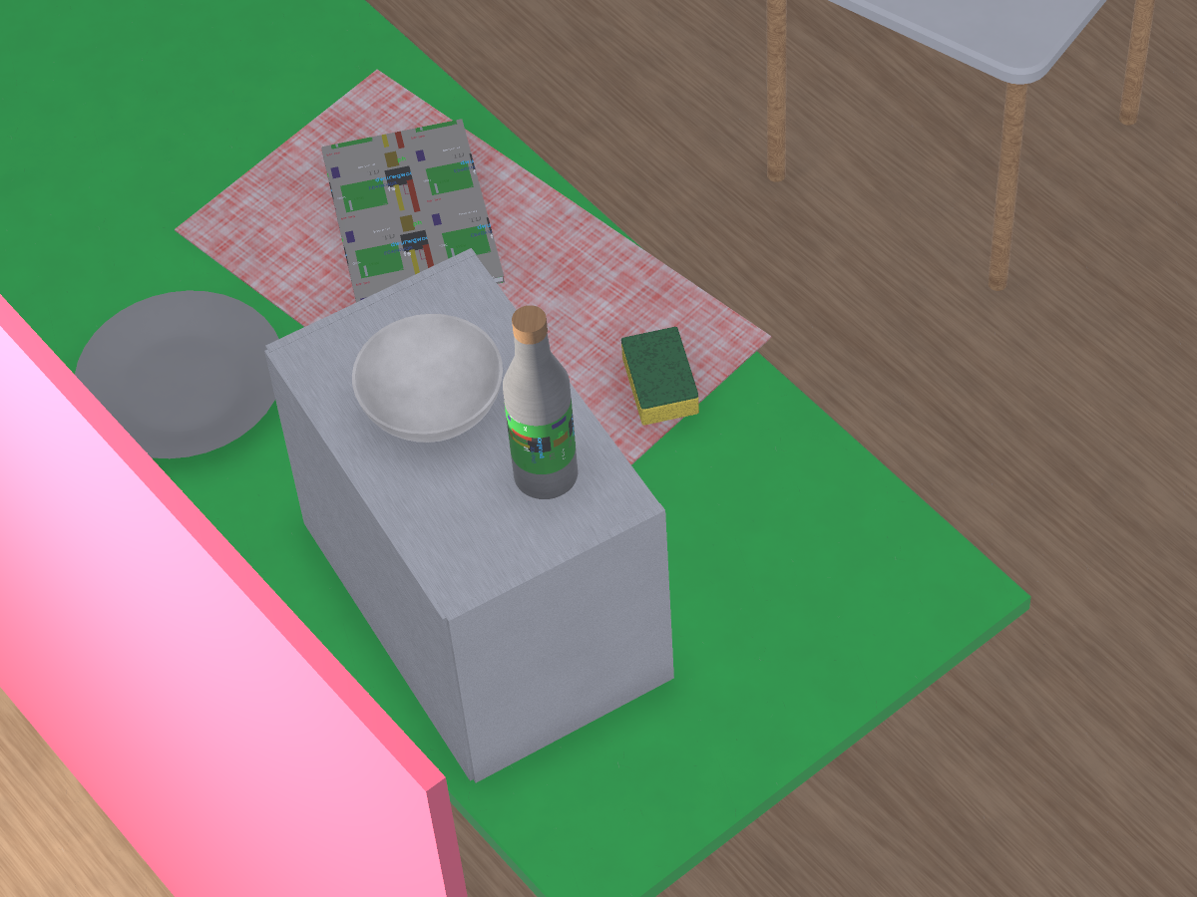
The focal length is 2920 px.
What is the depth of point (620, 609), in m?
2.77
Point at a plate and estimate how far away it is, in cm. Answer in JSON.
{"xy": [182, 371], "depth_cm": 317.7}
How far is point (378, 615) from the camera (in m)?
2.90
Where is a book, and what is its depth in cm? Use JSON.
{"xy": [408, 204], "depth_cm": 328.9}
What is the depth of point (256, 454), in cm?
311.1
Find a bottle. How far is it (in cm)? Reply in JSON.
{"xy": [539, 411], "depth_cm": 258.5}
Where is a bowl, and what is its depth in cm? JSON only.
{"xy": [427, 377], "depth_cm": 278.0}
